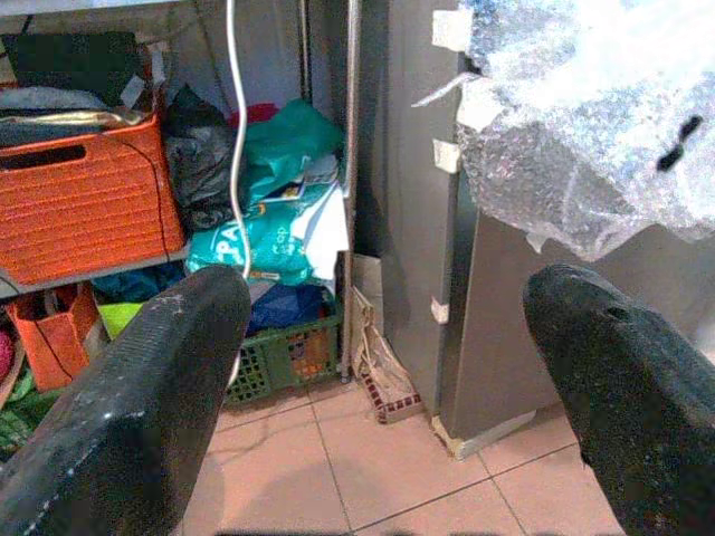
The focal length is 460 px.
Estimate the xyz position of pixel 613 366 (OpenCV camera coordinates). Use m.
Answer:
(0.040, 0.015, 0.071)

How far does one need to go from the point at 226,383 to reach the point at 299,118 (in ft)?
2.621

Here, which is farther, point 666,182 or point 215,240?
point 215,240

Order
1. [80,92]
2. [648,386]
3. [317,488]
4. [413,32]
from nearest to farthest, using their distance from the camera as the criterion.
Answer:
[648,386] < [413,32] < [80,92] < [317,488]

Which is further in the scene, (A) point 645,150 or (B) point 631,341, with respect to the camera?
(A) point 645,150

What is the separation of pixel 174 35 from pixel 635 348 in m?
0.967

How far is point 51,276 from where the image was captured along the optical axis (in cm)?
64.0

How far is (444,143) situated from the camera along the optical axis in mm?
541

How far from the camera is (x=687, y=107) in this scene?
349 mm

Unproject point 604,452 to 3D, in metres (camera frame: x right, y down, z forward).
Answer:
(0.040, 0.030, 0.074)

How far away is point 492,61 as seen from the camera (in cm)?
42.0

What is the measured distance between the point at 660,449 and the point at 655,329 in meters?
0.018

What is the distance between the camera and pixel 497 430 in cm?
89.3

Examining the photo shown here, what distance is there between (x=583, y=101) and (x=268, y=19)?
0.692 m

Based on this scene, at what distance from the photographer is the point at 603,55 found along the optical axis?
358mm

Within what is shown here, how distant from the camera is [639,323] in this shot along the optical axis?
2.81 inches

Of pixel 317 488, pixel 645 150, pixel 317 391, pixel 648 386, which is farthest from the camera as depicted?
pixel 317 391

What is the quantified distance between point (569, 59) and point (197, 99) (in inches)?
21.18

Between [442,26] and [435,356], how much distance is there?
52.1cm

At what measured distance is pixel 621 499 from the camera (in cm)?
7.1

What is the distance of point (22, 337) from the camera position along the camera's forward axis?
67.5cm

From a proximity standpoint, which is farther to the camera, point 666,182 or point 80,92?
point 80,92

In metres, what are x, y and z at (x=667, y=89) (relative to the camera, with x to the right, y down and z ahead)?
(0.238, -0.139, 0.348)
